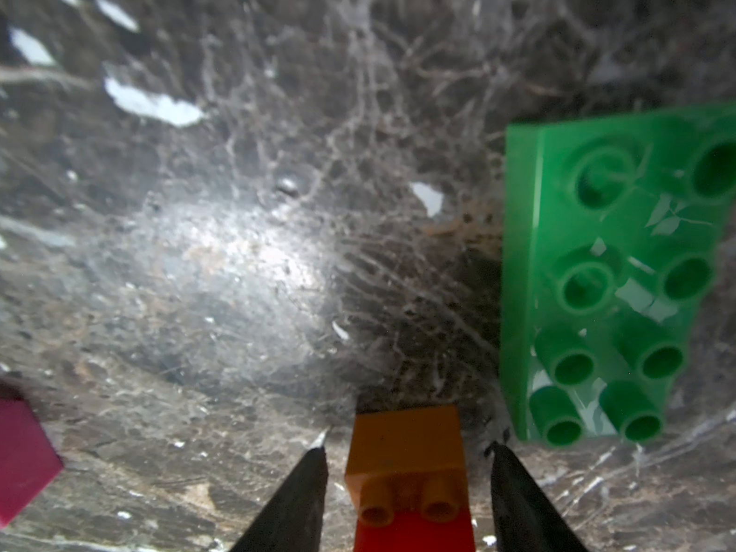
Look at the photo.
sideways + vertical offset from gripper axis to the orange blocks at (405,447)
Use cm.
Right 0.0 cm; up 1.3 cm.
